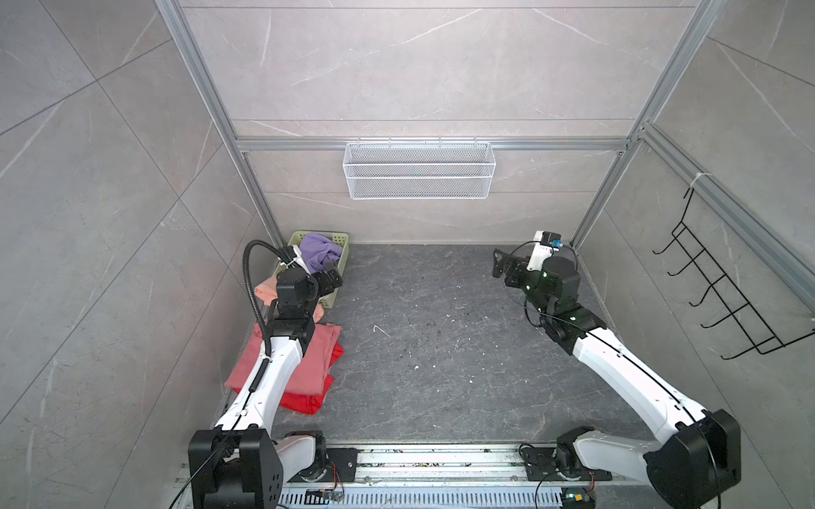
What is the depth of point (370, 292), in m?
1.082
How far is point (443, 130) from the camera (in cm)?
91.3
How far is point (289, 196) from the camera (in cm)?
109.5
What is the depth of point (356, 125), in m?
0.902
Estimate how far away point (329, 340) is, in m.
0.900
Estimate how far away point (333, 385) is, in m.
0.881
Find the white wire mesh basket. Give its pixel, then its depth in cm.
(374, 174), 95.3 cm
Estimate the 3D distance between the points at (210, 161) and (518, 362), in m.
1.043
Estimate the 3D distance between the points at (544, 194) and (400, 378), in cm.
79.1
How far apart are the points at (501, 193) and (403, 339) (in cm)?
60.1
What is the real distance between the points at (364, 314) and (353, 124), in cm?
58.3
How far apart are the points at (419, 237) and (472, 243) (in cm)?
21.2
